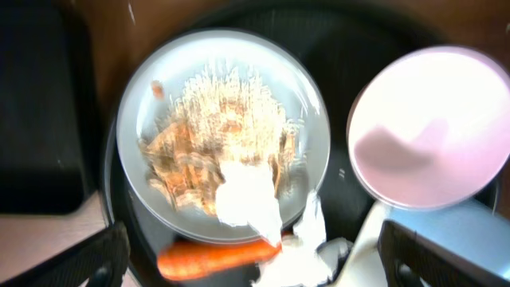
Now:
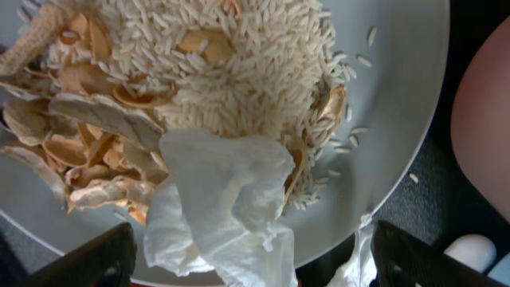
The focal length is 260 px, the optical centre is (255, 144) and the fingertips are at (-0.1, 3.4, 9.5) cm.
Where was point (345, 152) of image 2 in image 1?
[302, 163]
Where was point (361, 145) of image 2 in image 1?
[308, 159]
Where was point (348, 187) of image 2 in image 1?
[306, 179]
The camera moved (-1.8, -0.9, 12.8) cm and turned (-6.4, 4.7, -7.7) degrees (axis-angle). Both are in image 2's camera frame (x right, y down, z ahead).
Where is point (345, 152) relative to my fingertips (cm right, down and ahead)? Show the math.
Match in image 1: (302, 163)
Lens distortion: small
Corrected for the turn = (302, 163) rotated by (6.4, -4.7, 7.7) degrees = (279, 139)
Disparity in x = 279 − 345 = -66 px
Pixels from centre = 279 − 255 = 24 px
Depth = (focal length × move right − pixels from centre × move ahead) ÷ disparity = (260 × (-1.8) − 24 × 12.8) ÷ (-66) = (-468 − 307.2) ÷ (-66) = -775.2 ÷ (-66) = 11.7 cm
Right of the camera = (x − centre x) × depth ÷ focal length = (345 − 255) × 11.7 ÷ 260 = 4.0 cm
Down from the camera = (y − centre y) × depth ÷ focal length = (152 − 144) × 11.7 ÷ 260 = 0.4 cm
Offset = (right, down, depth) − fingertips = (4.0, 0.4, 11.7) − (-0.1, 3.4, 9.5) = (4.1, -3.0, 2.2) cm
Is that point where the fingertips would close? no
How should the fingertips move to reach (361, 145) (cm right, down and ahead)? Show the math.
Match in image 1: (308, 159)
Lens distortion: small
Corrected for the turn = (308, 159) rotated by (6.4, -4.7, 7.7) degrees = (286, 135)
Disparity in x = 286 − 361 = -75 px
Pixels from centre = 286 − 255 = 31 px
Depth = (focal length × move right − pixels from centre × move ahead) ÷ disparity = (260 × (-1.8) − 31 × 12.8) ÷ (-75) = (-468 − 396.8) ÷ (-75) = -864.8 ÷ (-75) = 11.5 cm
Right of the camera = (x − centre x) × depth ÷ focal length = (361 − 255) × 11.5 ÷ 260 = 4.7 cm
Down from the camera = (y − centre y) × depth ÷ focal length = (145 − 144) × 11.5 ÷ 260 = 0.0 cm
Offset = (right, down, depth) − fingertips = (4.7, 0.0, 11.5) − (-0.1, 3.4, 9.5) = (4.8, -3.4, 2.0) cm
Is that point where the fingertips would close? no
